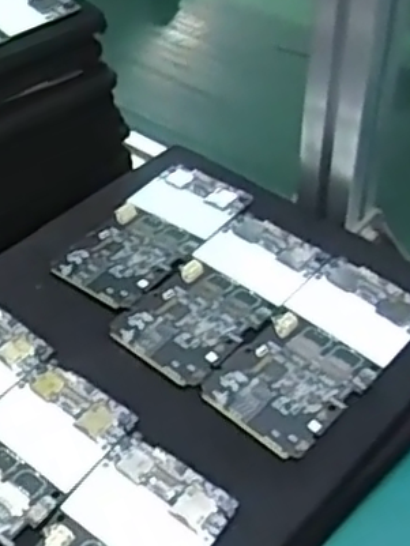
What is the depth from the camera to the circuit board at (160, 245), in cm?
52.2
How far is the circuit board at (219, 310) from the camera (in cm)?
48.1
